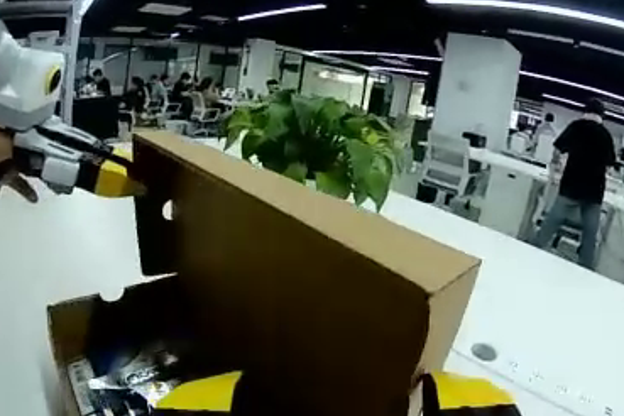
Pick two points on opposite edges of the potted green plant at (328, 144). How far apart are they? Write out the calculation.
Actual span ≈ 33.7 cm
Opposite edges: (240, 108), (393, 171)
Apparent span = √((393 − 240)² + (171 − 108)²) = 165 px
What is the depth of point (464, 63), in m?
5.13
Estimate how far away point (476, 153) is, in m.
3.22
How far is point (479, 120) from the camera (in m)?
5.16
